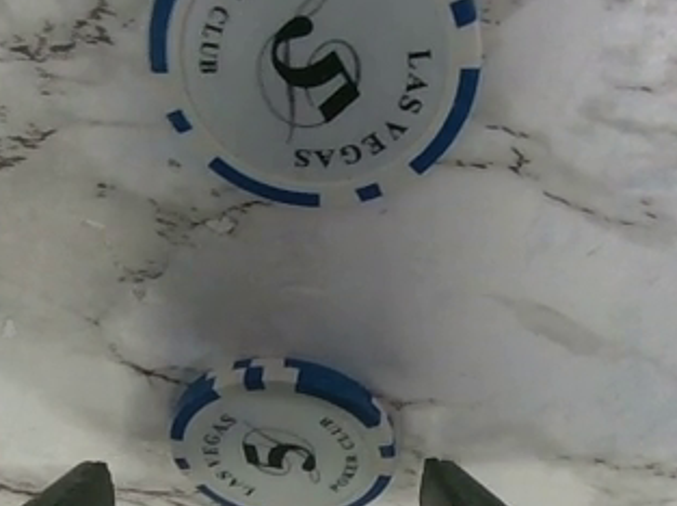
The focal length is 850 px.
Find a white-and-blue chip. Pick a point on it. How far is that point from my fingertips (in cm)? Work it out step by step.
Where the fingertips would meet: pixel (267, 480), depth ~ 14.9 cm
White-and-blue chip: pixel (312, 37), depth ~ 10.2 cm
Forward = object depth - fingertip depth = 10.2 - 14.9 = -4.7 cm
Right of the fingertips ~ 0.7 cm
Down from the fingertips ~ -5.9 cm
Distance = sqrt(forward**2 + right**2 + down**2) = sqrt((-4.7)**2 + 0.7**2 + (-5.9)**2) = 7.6 cm
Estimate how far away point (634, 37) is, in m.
0.10
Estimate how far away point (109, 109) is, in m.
0.11
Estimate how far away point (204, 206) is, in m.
0.12
